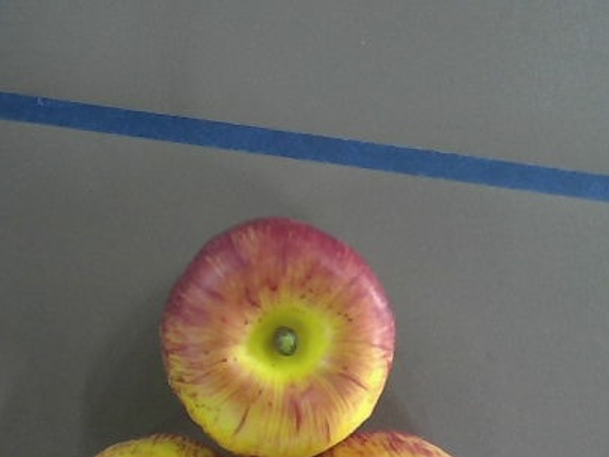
nearer to lens (pixel (x=289, y=354) / pixel (x=564, y=311)):
Pixel (x=289, y=354)
d(pixel (x=528, y=450), pixel (x=564, y=311)):
5.2 cm
viewer distance to pixel (x=271, y=319):
19.6 cm
